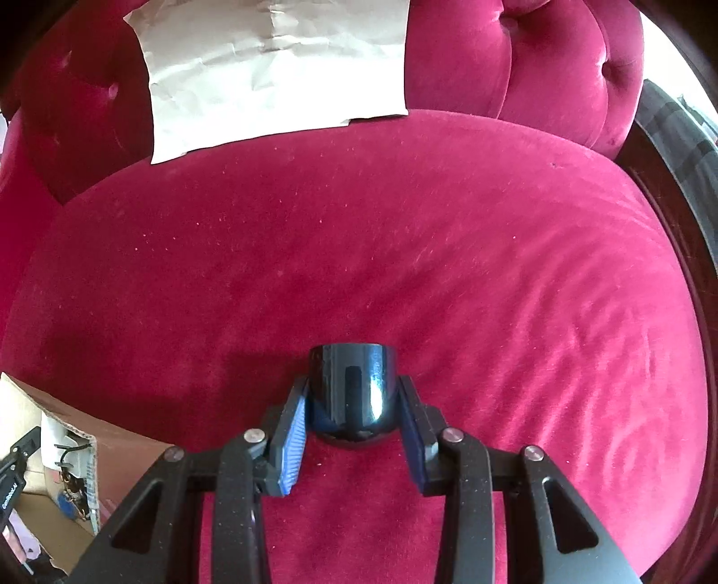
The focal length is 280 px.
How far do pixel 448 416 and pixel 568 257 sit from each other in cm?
15.0

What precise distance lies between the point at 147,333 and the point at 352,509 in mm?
172

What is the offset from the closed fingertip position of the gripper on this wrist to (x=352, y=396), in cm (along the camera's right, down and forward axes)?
(-0.3, -0.5, -3.0)

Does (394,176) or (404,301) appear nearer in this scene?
(404,301)

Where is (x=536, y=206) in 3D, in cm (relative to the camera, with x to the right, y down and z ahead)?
(14.7, -8.5, 17.7)

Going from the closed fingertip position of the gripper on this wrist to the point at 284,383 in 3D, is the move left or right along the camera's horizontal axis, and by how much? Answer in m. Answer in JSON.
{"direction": "left", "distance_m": 0.039}

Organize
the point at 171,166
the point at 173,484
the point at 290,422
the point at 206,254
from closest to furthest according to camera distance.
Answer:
1. the point at 173,484
2. the point at 290,422
3. the point at 206,254
4. the point at 171,166

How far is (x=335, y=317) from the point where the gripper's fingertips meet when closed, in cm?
4.1

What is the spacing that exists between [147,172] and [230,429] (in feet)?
1.025

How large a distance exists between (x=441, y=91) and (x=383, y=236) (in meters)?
0.233

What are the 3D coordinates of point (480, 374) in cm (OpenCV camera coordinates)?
(6.8, 3.4, 13.6)

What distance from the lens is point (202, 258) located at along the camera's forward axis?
0.172 metres

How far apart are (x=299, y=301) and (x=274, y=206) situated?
0.265 feet

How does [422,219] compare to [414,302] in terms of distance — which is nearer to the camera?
[414,302]

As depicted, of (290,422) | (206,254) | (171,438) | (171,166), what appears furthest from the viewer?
(171,166)

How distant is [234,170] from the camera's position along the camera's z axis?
0.681 feet

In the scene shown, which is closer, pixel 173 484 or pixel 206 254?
pixel 173 484

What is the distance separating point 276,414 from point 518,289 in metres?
0.153

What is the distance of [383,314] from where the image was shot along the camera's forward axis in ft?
0.495

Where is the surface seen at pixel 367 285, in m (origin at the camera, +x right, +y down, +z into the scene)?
(0.007, -0.014, 0.158)

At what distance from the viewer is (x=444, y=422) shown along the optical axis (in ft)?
0.269

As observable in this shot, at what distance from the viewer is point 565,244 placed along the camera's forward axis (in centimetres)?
16.3

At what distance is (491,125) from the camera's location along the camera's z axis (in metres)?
0.228

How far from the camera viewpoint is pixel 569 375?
0.431ft

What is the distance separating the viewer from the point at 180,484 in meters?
0.051

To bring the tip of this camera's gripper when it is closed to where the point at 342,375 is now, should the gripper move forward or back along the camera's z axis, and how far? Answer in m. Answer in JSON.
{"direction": "back", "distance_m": 0.028}

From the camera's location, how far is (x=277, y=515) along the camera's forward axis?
0.112 meters
